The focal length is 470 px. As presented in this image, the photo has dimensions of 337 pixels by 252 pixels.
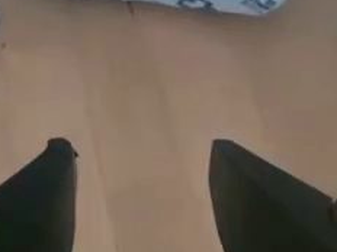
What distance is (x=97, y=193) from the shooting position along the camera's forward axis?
0.250 metres

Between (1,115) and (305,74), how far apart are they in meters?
0.177

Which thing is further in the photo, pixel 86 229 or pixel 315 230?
pixel 86 229

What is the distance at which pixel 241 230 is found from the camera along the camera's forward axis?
94 millimetres

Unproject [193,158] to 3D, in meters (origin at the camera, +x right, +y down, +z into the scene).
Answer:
(0.012, 0.017, 0.256)

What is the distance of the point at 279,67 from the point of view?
278mm

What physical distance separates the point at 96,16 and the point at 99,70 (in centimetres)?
4.2

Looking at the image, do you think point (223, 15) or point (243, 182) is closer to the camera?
point (243, 182)

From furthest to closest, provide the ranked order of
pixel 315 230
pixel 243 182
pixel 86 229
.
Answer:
pixel 86 229 → pixel 243 182 → pixel 315 230

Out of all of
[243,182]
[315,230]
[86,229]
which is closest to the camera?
[315,230]

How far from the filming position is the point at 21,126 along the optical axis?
0.883 ft

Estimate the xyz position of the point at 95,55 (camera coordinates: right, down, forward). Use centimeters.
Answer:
(-4.6, -4.4, 28.8)

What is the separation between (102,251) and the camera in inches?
9.30

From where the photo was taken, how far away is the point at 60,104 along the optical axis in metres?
0.274

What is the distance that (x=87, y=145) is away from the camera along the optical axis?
26.2 cm

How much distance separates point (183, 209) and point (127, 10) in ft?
0.442

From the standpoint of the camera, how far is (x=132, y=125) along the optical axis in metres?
0.266

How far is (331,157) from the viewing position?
25.3 cm

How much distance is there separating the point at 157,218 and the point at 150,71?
8.8 centimetres

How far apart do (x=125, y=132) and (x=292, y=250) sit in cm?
19.3

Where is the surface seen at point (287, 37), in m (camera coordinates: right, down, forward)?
(0.069, -0.053, 0.287)

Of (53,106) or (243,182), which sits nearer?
(243,182)

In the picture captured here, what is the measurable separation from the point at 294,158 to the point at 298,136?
0.042ft
